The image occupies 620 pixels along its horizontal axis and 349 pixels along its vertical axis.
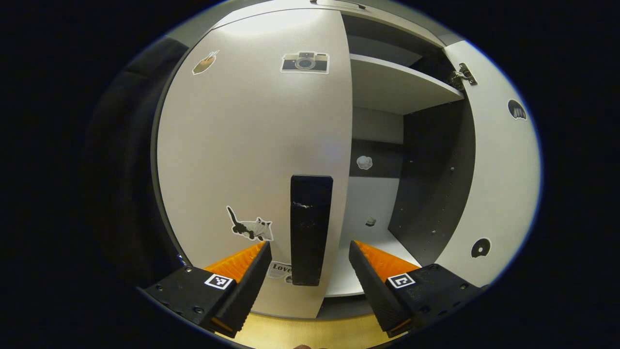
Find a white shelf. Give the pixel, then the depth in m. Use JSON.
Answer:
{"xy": [397, 87], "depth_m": 0.205}

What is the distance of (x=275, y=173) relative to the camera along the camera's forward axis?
0.446ft

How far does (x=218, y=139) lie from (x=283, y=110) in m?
0.071

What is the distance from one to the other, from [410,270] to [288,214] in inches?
4.74

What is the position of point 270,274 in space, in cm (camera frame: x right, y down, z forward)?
(-5.3, 14.9, 16.6)

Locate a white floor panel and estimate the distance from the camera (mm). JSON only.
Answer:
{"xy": [368, 239], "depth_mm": 418}

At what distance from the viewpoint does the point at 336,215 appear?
0.467ft

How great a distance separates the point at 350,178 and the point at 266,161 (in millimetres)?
326

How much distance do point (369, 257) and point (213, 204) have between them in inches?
6.44

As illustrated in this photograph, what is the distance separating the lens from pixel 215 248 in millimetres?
158

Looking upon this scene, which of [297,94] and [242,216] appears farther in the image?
[242,216]

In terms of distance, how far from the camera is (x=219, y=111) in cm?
12.4

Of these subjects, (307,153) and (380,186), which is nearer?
(307,153)

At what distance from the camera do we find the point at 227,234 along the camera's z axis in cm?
15.2

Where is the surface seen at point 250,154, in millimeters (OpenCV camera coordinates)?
(-55, -23, 133)

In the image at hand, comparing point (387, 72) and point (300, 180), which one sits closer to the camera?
point (300, 180)

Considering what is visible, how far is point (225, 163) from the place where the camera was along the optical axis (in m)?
0.135

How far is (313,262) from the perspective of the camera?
118 millimetres

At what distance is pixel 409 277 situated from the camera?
0.190 ft
